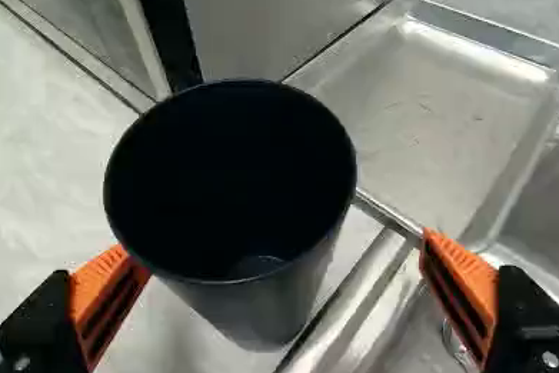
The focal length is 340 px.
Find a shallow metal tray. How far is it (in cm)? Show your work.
Location: (449, 100)
Edge pixels: (327, 49), (532, 164)
Size in pixels = sqrt((532 - 327)^2 + (164 - 49)^2) = 235 px
Actual size ≈ 23.5 cm
Depth = focal length * actual size / size in pixels = 340 * 23.5 / 235 = 34.0 cm
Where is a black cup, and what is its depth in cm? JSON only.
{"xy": [230, 182], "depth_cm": 18.5}
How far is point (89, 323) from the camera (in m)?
0.125
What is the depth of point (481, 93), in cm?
38.2
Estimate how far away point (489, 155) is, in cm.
32.5
